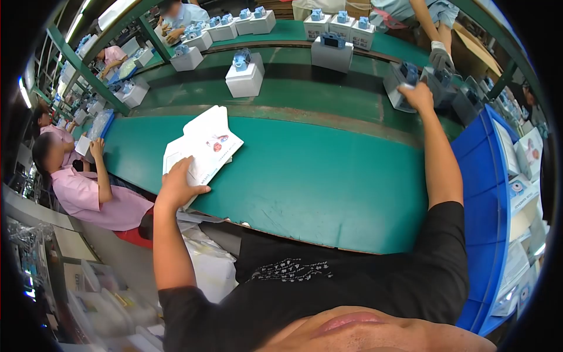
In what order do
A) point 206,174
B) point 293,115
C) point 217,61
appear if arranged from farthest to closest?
1. point 217,61
2. point 293,115
3. point 206,174

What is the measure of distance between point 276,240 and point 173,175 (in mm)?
357

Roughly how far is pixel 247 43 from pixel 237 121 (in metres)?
0.55

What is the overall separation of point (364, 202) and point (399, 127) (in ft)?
0.90

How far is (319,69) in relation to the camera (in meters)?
0.57

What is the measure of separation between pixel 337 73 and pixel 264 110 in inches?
12.44

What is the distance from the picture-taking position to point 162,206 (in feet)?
1.05

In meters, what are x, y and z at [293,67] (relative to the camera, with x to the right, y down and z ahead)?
(0.054, -0.432, 0.598)

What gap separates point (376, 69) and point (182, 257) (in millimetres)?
874

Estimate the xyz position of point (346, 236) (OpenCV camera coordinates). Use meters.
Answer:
(0.153, 0.130, 0.377)

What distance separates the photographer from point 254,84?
512mm

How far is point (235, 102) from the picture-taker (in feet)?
1.84

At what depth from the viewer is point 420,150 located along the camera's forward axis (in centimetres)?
40.8

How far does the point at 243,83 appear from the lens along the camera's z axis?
509 mm

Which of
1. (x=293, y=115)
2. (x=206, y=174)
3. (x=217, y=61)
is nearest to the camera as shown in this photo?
(x=206, y=174)

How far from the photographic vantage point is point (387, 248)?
350 mm

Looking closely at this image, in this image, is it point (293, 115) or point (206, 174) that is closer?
point (206, 174)

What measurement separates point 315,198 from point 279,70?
0.51 meters

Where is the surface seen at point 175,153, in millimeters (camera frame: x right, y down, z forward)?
(-331, -82, 498)

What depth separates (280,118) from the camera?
1.630 feet

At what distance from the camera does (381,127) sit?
455 mm

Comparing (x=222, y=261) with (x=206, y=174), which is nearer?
(x=206, y=174)

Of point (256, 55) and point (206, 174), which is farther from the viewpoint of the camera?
point (256, 55)
